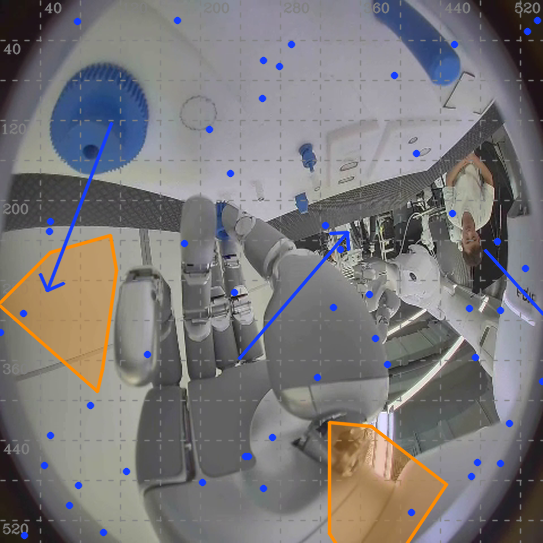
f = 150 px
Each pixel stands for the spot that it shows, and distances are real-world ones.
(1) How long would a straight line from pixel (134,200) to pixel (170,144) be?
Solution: 8.7 centimeters
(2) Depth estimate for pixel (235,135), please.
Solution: I'd estimate 10.0 centimeters.
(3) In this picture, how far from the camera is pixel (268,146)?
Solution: I'd say 12.2 centimeters.
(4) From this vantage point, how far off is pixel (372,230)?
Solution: Somewhere near 66.4 centimeters.
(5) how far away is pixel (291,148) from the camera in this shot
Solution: The depth is 13.1 centimeters.
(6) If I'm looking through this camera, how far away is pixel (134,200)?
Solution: Pixel (134,200) sits about 12.6 centimeters away.
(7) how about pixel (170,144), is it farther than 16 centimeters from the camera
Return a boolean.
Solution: false
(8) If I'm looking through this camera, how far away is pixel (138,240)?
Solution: Estimated at 77.2 centimeters.
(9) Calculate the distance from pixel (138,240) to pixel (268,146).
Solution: Straight line: 104.6 centimeters.
